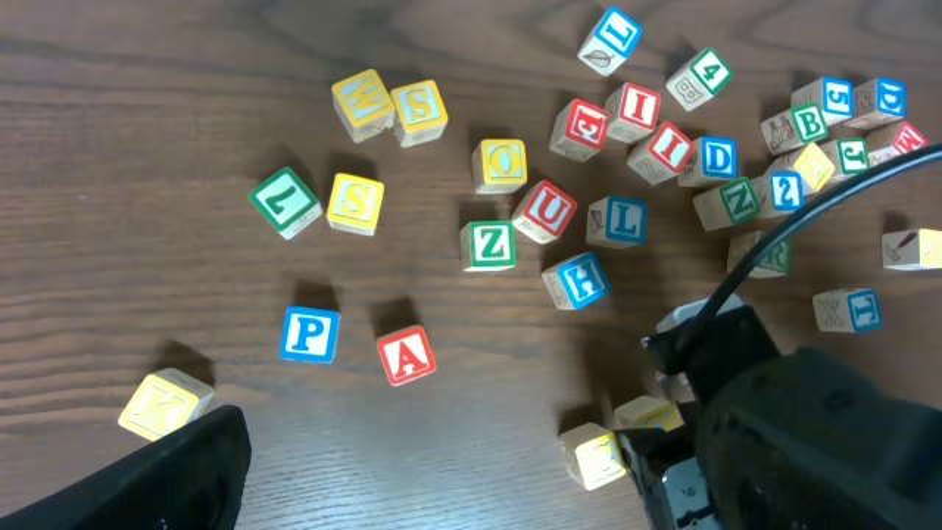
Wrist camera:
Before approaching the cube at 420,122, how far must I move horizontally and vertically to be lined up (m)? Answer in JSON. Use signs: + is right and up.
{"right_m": -0.035, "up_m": 0.019}
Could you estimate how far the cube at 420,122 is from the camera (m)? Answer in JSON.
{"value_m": 0.307}
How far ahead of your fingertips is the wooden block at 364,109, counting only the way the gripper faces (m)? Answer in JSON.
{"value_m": 0.240}
